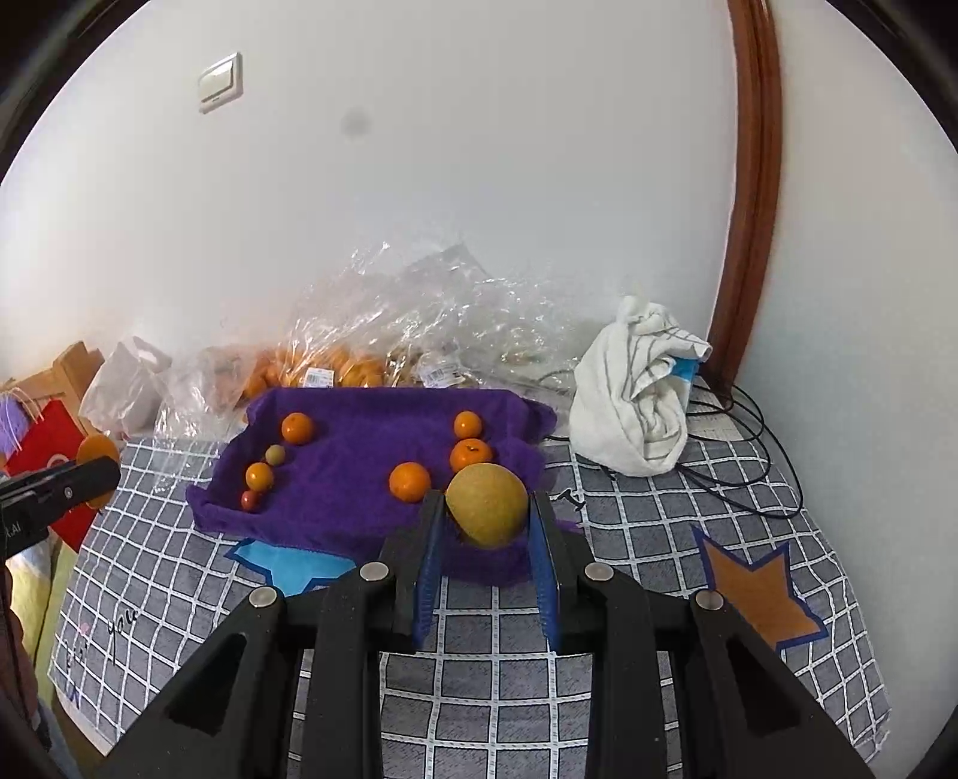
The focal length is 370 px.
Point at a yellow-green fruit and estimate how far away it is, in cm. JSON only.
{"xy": [487, 498], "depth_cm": 10.8}
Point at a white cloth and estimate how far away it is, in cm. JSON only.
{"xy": [627, 417], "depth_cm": 34.4}
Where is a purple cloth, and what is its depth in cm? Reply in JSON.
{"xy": [327, 501], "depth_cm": 34.7}
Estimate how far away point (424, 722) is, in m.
0.19
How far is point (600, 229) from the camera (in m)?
0.47
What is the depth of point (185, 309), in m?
0.51
